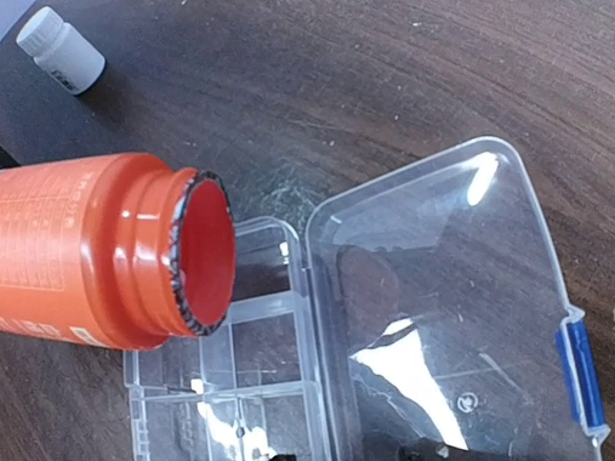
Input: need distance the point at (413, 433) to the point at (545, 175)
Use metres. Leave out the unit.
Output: 0.092
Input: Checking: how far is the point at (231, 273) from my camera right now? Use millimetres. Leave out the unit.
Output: 107
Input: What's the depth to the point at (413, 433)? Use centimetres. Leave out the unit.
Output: 10.5
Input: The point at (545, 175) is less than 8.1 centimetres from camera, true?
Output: Nope
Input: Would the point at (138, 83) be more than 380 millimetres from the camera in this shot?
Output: Nope
